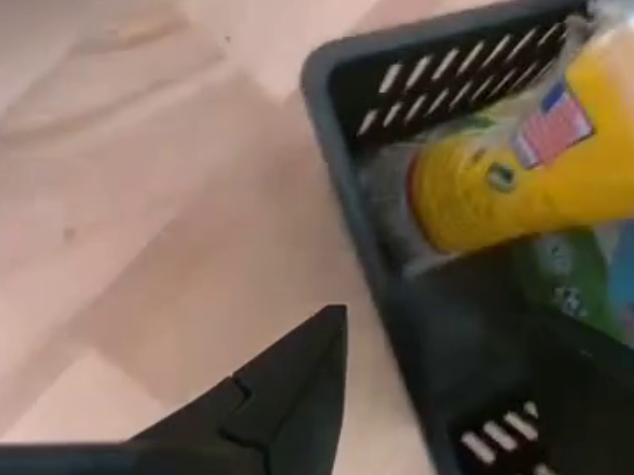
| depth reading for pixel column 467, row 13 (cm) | 11.0 |
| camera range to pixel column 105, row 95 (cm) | 15.3 |
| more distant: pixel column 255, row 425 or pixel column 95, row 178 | pixel column 95, row 178 |
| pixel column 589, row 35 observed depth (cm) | 7.7 |
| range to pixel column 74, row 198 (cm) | 15.0 |
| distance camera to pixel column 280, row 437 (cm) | 6.2 |
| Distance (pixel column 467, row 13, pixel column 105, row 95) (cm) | 9.4 |
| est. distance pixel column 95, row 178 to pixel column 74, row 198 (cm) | 0.7 |
